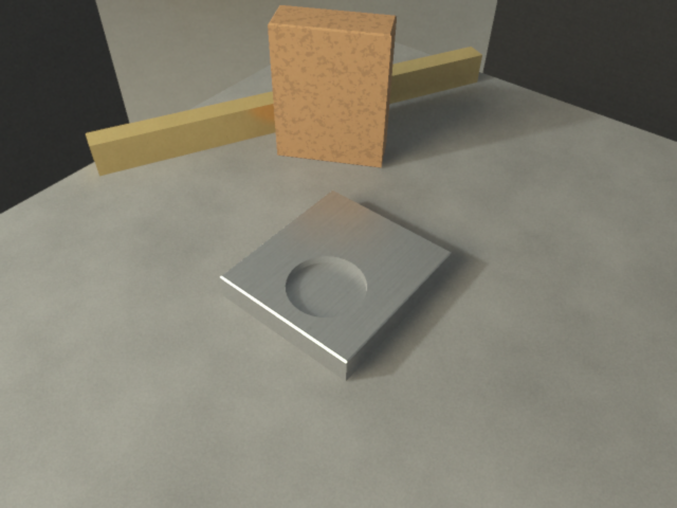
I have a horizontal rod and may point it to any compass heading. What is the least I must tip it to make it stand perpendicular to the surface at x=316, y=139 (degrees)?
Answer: 0°
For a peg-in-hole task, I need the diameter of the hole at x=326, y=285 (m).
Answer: 0.033 meters
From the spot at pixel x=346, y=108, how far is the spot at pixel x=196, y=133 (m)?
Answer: 0.084 meters
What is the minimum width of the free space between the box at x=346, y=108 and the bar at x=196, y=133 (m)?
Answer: 0.004 meters
